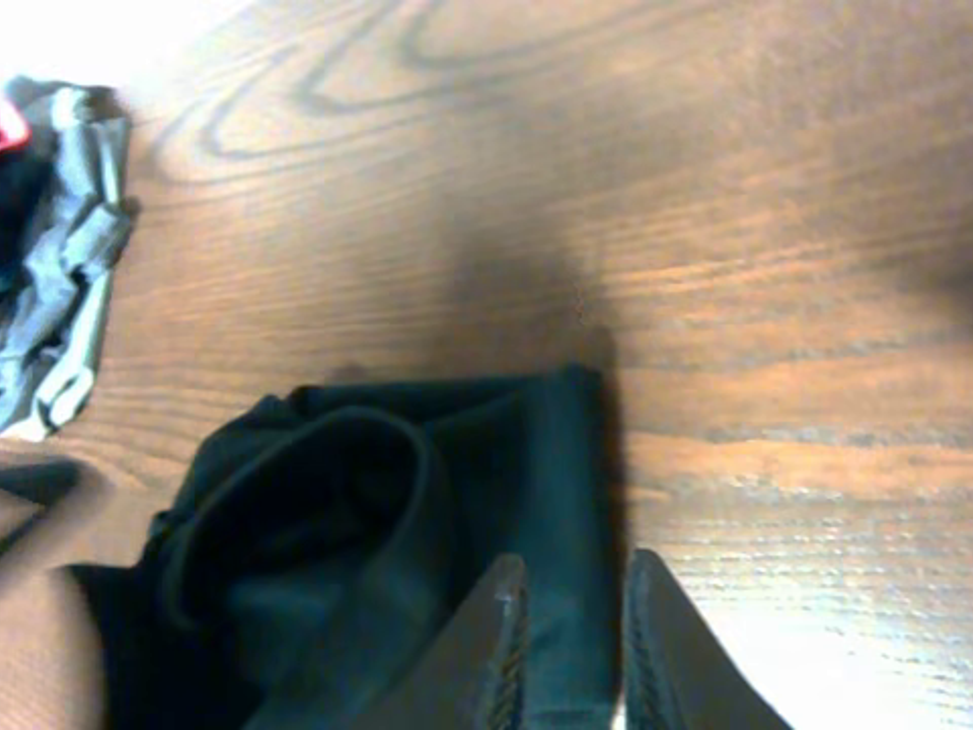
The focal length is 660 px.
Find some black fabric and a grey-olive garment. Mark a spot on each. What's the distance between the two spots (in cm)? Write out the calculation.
Black fabric: at (365, 489), depth ≈ 28.2 cm
Grey-olive garment: at (13, 382), depth ≈ 48.0 cm
Gap in the image plane ≈ 32.8 cm
Depth gap = 48.0 − 28.2 = 19.8 cm
Straight-line distance = √(gap in the image plane² + depth gap²) = √(32.8² + 19.8²) = 38.3 cm
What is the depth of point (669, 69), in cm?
27.1
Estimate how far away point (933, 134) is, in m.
0.213
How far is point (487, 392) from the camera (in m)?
0.284
